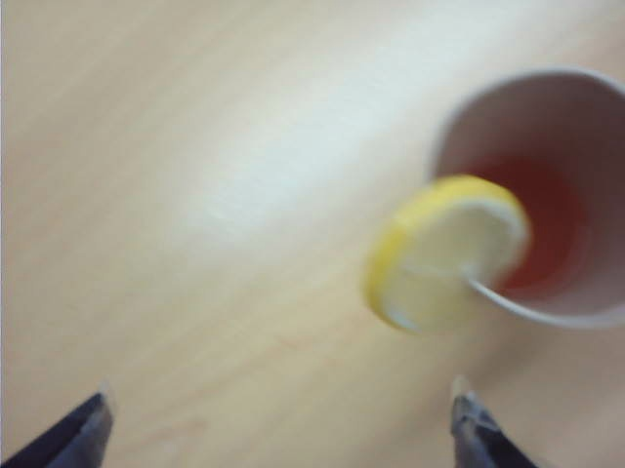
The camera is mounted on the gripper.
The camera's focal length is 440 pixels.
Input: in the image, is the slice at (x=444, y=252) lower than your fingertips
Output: no
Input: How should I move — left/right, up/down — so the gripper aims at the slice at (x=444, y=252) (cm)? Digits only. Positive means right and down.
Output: 4.2, -1.8
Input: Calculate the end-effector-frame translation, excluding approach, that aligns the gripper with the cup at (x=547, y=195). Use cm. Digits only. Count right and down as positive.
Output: 10.5, -0.2
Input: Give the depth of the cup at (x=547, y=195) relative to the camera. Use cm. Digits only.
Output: 19.1
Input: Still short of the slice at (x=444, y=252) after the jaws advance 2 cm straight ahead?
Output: yes
